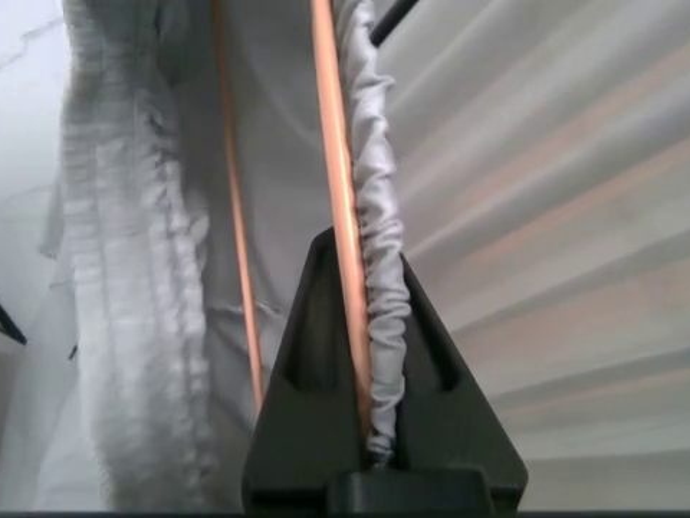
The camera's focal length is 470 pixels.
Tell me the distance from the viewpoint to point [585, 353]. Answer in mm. I'd say 1091 millimeters.
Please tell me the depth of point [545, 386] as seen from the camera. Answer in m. Point [545, 386] sits about 1.165 meters away.
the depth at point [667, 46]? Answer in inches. Approximately 35.7 inches.
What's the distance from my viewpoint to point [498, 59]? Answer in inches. Depth: 46.7 inches.
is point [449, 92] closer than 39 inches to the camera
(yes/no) No.
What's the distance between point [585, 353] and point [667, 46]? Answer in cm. Straight line: 64.1 centimeters.
